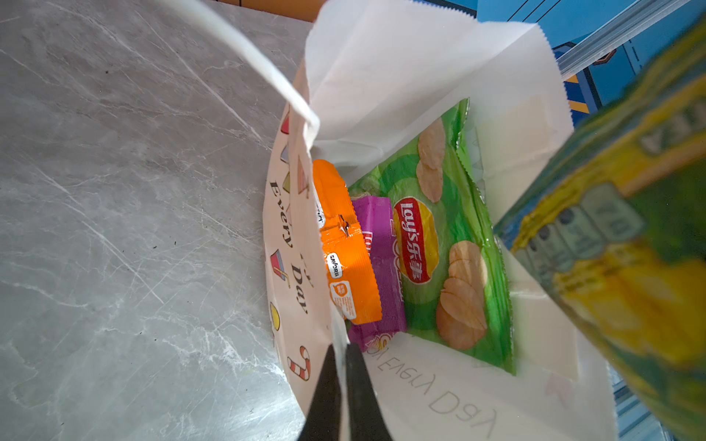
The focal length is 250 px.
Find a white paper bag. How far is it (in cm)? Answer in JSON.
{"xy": [398, 58], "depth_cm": 13.4}
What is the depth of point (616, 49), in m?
0.58
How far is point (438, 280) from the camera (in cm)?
21.2
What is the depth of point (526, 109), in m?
0.15
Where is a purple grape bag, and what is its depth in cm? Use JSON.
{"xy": [373, 208], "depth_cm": 24.2}
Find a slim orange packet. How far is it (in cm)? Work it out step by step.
Position in the image: (351, 276)
Edge pixels: (331, 164), (360, 324)
Span in the image = √((360 − 331)² + (324 − 164)²) = 163 px
Physical span ≈ 12.6 cm
Depth = focal length × physical span ÷ span in the image = 250 × 12.6 ÷ 163 = 19.3 cm
